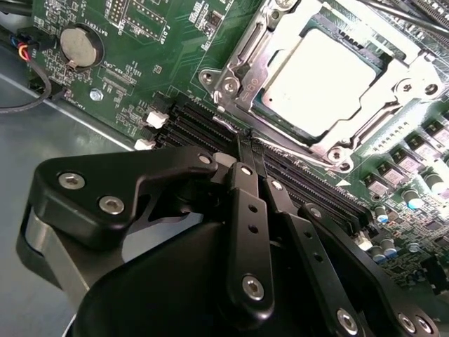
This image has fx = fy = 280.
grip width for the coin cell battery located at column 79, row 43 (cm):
2.3
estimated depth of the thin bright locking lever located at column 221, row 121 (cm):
15.9
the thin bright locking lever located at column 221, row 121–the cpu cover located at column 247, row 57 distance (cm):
3.9
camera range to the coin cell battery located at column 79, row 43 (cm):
14.3
